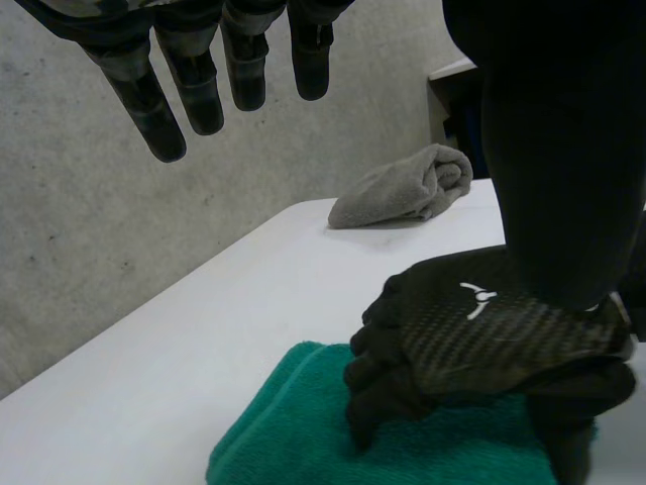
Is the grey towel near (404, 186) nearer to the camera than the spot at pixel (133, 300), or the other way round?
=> The grey towel near (404, 186)
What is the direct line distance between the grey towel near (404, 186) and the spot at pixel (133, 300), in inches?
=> 19.4 in
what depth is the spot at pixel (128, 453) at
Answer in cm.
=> 35.4 cm
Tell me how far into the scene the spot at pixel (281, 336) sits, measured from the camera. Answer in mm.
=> 447 mm
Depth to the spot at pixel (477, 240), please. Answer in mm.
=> 505 mm
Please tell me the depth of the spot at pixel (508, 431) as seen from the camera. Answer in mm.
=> 200 mm
